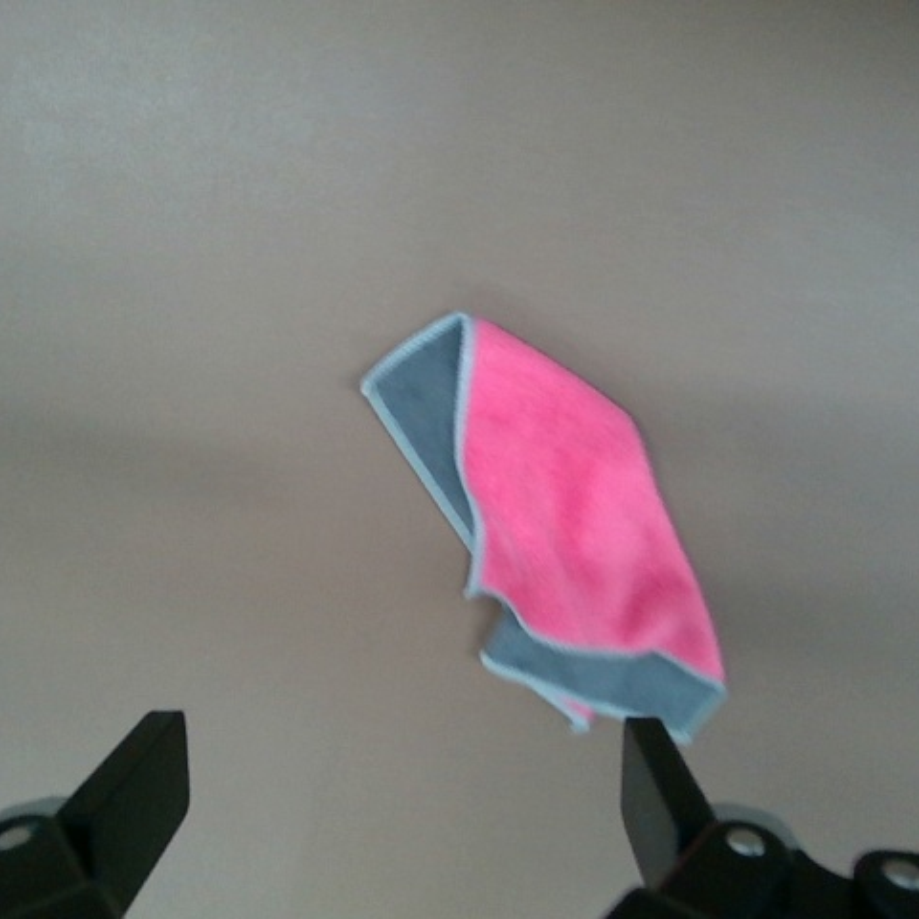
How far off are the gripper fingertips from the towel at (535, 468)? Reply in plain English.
roughly 23.7 cm
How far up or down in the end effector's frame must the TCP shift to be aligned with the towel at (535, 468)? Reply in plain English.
Move the gripper 3.1 cm up.
